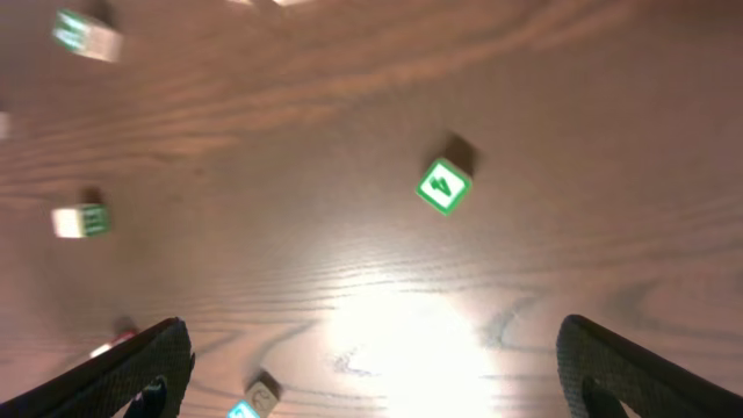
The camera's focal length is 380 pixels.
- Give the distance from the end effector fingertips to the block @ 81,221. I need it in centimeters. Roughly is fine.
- 40 centimeters
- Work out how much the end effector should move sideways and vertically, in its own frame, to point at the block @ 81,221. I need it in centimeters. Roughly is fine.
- left 29 centimeters, then down 10 centimeters
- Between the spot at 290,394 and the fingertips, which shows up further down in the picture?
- the spot at 290,394
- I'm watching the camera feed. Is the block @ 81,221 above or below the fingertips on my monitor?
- above
